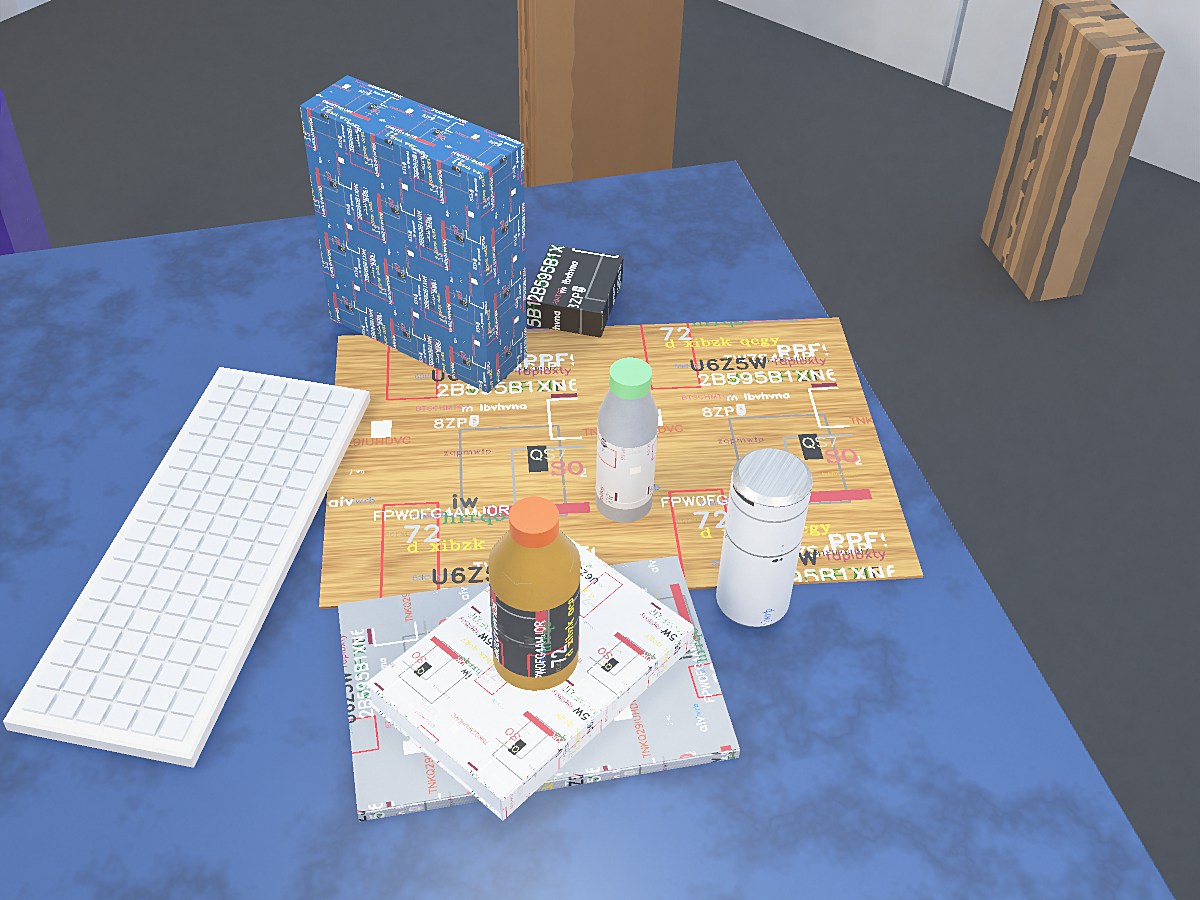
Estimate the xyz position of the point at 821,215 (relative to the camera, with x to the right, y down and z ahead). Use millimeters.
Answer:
(468, -496, 2932)

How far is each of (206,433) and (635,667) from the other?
0.405 m

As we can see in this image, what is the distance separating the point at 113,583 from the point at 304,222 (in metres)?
0.468

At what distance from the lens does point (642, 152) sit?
2.724m

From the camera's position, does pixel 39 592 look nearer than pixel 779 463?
No

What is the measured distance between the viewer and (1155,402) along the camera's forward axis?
8.334ft

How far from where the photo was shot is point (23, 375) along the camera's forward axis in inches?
45.72

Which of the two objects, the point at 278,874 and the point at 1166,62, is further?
the point at 1166,62

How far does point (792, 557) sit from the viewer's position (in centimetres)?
94.2

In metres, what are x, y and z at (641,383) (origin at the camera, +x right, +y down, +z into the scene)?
(0.029, -0.046, 0.969)

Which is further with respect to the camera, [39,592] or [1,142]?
[1,142]

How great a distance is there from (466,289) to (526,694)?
0.346m

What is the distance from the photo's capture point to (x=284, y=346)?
1196 mm

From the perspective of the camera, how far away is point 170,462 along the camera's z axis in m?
1.066

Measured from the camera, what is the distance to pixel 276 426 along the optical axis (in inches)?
43.20

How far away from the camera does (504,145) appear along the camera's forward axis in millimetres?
1035

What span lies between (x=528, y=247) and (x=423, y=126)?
26.8 centimetres
